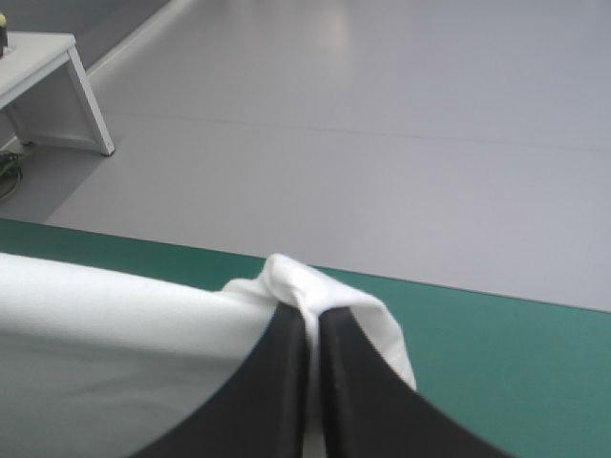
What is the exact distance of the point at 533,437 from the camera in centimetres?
55.0

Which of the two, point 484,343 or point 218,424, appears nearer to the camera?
point 218,424

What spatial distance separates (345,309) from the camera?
0.109 meters

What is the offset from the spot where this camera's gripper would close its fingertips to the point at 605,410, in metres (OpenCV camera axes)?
(0.358, 0.212, 0.445)

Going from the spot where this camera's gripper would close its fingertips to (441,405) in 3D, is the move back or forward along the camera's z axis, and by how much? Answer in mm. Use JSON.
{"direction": "forward", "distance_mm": 462}

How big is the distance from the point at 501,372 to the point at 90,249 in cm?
66.5

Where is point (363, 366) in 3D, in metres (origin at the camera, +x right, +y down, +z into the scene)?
(0.011, 0.029, 0.085)

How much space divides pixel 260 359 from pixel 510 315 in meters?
0.672

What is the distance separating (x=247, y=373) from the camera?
0.083 metres

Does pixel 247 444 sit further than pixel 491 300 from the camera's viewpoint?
No

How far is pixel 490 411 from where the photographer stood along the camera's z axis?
57.6cm

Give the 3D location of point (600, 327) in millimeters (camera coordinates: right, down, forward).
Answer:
(406, 166, 653)

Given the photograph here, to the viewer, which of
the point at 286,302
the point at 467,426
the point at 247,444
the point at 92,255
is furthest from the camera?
the point at 92,255

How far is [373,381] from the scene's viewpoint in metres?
0.080

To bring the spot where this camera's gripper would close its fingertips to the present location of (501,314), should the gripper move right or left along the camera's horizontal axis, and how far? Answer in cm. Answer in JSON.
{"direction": "right", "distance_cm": 28.0}

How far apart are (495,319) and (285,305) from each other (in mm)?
638

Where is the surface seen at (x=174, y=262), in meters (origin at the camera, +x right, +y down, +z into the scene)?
(-0.215, 0.092, 0.780)

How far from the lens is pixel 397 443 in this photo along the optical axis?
62 mm

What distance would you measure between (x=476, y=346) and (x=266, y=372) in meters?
0.627

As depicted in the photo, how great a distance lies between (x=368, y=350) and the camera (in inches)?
3.61

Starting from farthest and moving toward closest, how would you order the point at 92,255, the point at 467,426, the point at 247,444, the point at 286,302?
the point at 92,255 > the point at 467,426 > the point at 286,302 > the point at 247,444

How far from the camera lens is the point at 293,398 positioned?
7.8 cm

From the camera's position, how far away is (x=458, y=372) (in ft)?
2.015

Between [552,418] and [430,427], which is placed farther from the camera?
[552,418]

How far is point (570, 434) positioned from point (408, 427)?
2.004 ft

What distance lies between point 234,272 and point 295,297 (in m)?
0.656

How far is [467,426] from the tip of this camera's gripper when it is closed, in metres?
0.533
